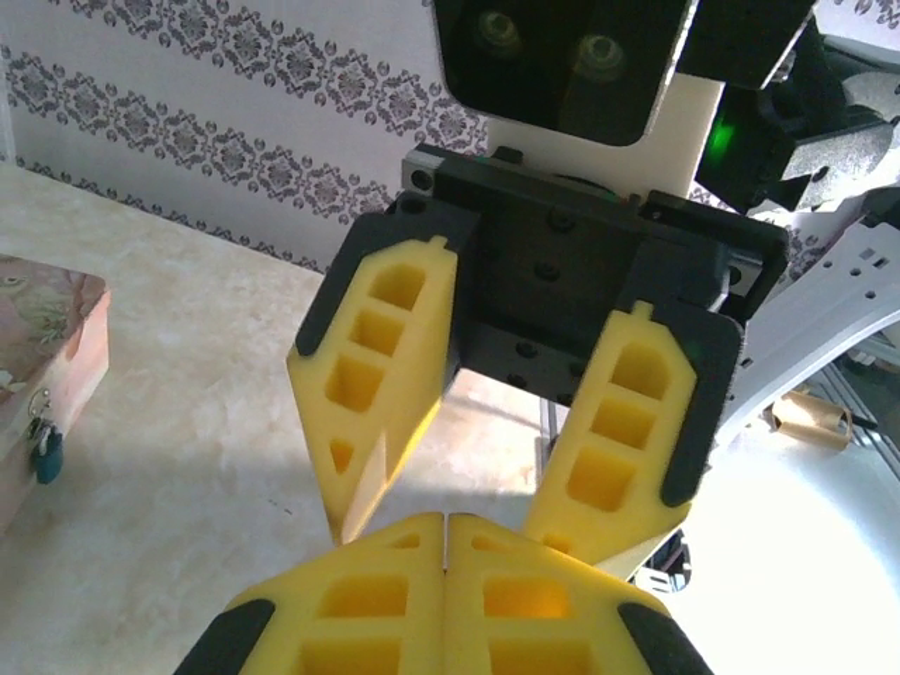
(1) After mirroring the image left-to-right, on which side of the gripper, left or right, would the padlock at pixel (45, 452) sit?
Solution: Right
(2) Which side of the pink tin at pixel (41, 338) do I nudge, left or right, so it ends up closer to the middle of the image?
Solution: Left
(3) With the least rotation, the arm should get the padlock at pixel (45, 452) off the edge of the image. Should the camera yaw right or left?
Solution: Right
